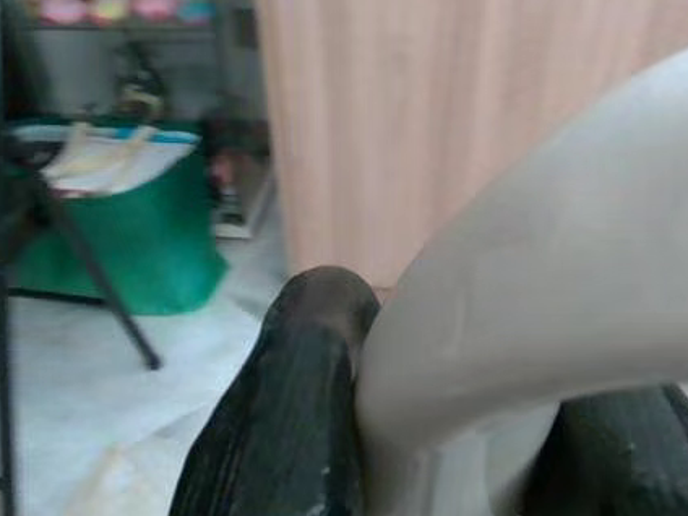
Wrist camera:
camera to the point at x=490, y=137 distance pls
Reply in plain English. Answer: Looking through the camera, the point at x=490, y=137 is about 0.861 m away.
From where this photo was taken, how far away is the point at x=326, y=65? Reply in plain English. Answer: The point at x=326, y=65 sits 0.833 m from the camera.
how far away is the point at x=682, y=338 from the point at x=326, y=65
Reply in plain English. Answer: Measured point to point, the point at x=326, y=65 and the point at x=682, y=338 are 0.812 m apart.
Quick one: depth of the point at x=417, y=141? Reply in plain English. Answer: The camera depth at the point at x=417, y=141 is 0.879 m.
